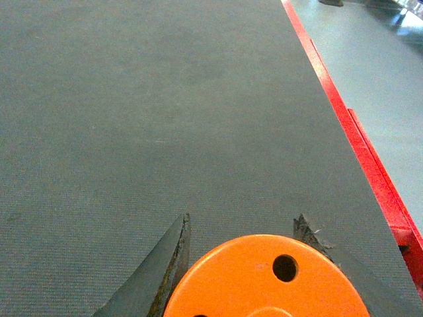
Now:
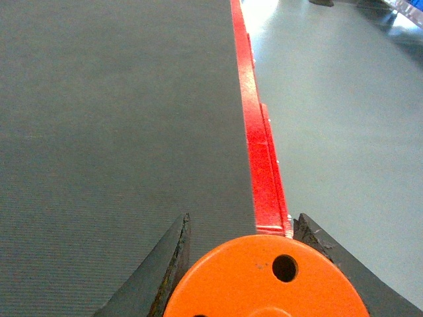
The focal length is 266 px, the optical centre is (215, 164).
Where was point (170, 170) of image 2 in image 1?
[296, 173]
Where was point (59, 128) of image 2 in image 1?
[183, 133]
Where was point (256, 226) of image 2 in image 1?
[388, 224]
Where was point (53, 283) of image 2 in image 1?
hidden
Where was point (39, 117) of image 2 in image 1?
[162, 122]
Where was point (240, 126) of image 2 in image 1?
[340, 131]
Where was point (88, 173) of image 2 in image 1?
[227, 175]
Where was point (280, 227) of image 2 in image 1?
[407, 225]
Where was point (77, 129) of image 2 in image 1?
[199, 133]
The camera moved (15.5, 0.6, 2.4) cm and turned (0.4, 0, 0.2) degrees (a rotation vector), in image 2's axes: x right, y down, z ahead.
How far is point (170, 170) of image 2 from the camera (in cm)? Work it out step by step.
Match in image 1: (296, 173)
Lens distortion: small
With the camera's turn undone = (296, 173) rotated by (-0.4, 0, -0.2) degrees = (296, 175)
Shift in x = 296 - 170 = 126 px
Pixels from centre = 296 - 215 = 81 px
Depth = (focal length × move right - pixels from centre × move ahead) / shift = (266 × 15.5 - 81 × 2.4) / 126 = (4123 - 194.4) / 126 = 3928.6 / 126 = 31.2 cm
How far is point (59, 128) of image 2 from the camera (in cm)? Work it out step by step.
Match in image 1: (183, 133)
Lens distortion: small
With the camera's turn undone = (183, 133) rotated by (-0.4, 0, -0.2) degrees = (183, 135)
Shift in x = 183 - 59 = 124 px
Pixels from centre = 183 - 215 = -32 px
Depth = (focal length × move right - pixels from centre × move ahead) / shift = (266 × 15.5 - (-32) × 2.4) / 124 = (4123 - (-76.8)) / 124 = 4199.8 / 124 = 33.9 cm
